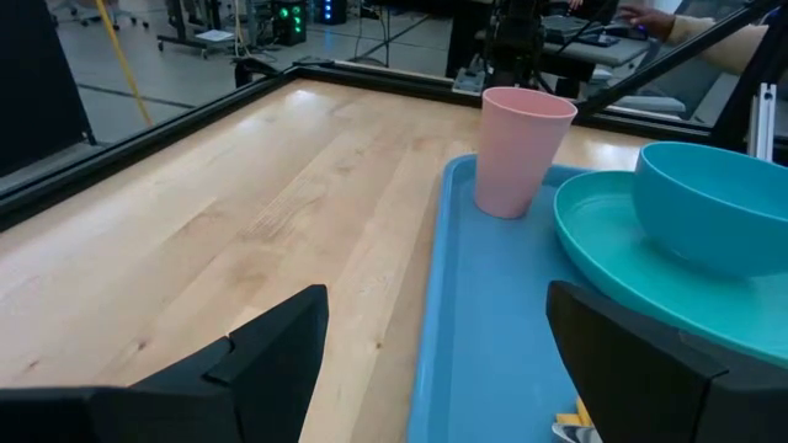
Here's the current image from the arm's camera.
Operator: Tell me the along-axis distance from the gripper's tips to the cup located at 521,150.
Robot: 26.2 cm
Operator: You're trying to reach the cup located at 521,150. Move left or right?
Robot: right
